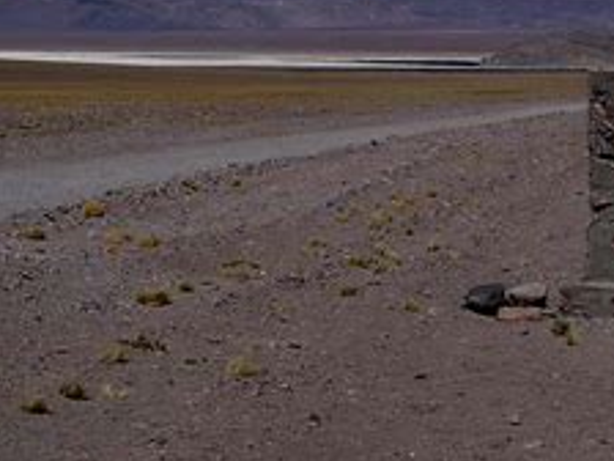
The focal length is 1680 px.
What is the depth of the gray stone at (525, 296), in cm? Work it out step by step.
Opposite edges: (506, 294), (549, 294)
True span ≈ 34.8 cm
Span in the image = 549 - 506 = 43 px
Distance from the camera = focal length × true span / span in the image = 1680 × 34.8 / 43 = 1359.6 cm
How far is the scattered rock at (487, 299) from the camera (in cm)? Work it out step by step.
Opposite edges: (461, 299), (507, 299)
True span ≈ 37.3 cm
Span in the image = 507 - 461 = 46 px
Distance from the camera = focal length × true span / span in the image = 1680 × 37.3 / 46 = 1362.3 cm
